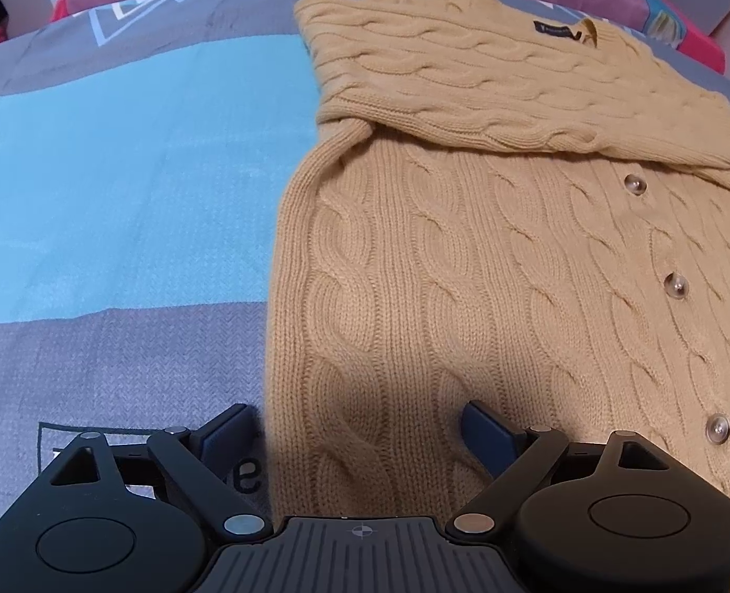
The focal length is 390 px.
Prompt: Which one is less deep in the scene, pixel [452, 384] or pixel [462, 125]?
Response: Pixel [452, 384]

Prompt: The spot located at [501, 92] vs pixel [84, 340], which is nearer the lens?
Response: Pixel [84, 340]

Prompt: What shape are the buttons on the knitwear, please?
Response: The buttons are round.

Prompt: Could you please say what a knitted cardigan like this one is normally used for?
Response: It is normally worn on the upper body to keep warm.

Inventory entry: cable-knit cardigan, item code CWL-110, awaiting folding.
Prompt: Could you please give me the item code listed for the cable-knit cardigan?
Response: The item code listed for the cardigan is CWL-110.

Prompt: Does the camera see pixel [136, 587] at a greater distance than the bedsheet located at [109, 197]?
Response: No

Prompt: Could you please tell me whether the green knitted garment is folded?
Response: The knitted garment is actually tan rather than green, and it is partly folded over.

